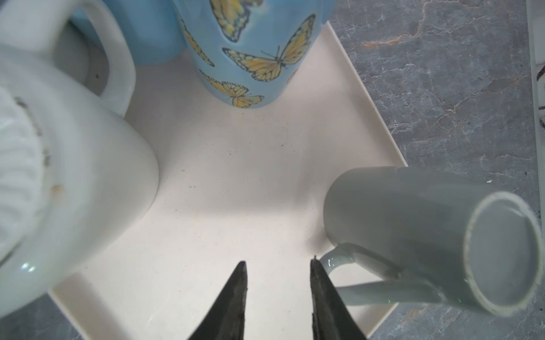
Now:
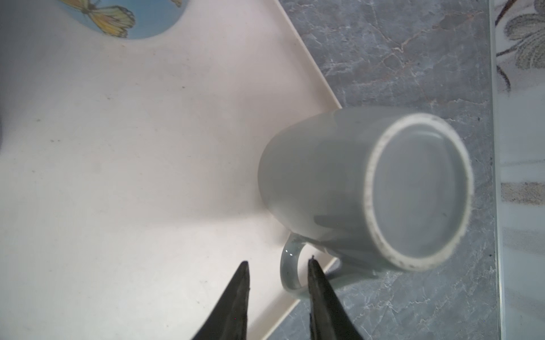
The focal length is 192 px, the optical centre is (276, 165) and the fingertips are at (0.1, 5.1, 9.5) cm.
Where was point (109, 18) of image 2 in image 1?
[247, 100]
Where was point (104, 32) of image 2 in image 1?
[233, 105]
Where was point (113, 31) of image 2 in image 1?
[241, 105]
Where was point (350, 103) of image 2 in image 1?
[410, 158]
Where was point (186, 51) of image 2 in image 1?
[285, 117]
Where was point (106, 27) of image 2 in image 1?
[238, 103]
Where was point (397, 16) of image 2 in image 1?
[450, 82]
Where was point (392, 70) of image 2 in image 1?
[446, 129]
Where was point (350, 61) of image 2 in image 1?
[410, 122]
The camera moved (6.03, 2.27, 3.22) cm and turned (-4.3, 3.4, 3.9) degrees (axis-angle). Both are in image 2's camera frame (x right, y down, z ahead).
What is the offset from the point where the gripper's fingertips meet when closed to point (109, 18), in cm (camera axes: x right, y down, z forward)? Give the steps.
Same point in image 1: (247, 100)
Lens distortion: small
Without the rotation = (247, 100) rotated by (4.3, -3.4, -3.9) degrees = (229, 85)
Parallax in x = 229 - 109 = 120 px
Pixels from centre = 229 - 276 = -47 px
Depth = (focal length * move right - pixels from centre * move ahead) / parallax = (192 * 6.03 - (-47) * 3.22) / 120 = (1157.76 - (-151.34)) / 120 = 1309.1 / 120 = 10.9 cm
Right of the camera ~ -9.5 cm
Down from the camera ~ -7.8 cm
Offset = (right, down, depth) - fingertips = (-9.5, -7.8, 10.9) - (0.1, 5.1, 9.5) = (-9.6, -12.9, 1.4) cm
If I closed now, would that point be between the fingertips? no
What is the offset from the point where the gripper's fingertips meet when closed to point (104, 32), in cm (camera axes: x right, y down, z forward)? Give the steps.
Same point in image 1: (233, 105)
Lens distortion: small
Without the rotation = (233, 105) rotated by (4.3, -3.4, -3.9) degrees = (215, 91)
Parallax in x = 215 - 104 = 111 px
Pixels from centre = 215 - 276 = -61 px
Depth = (focal length * move right - pixels from centre * move ahead) / parallax = (192 * 6.03 - (-61) * 3.22) / 111 = (1157.76 - (-196.42)) / 111 = 1354.18 / 111 = 12.2 cm
Right of the camera ~ -11.0 cm
Down from the camera ~ -7.8 cm
Offset = (right, down, depth) - fingertips = (-11.0, -7.8, 12.2) - (0.1, 5.1, 9.5) = (-11.1, -12.9, 2.7) cm
If I closed now, would that point be between the fingertips? no
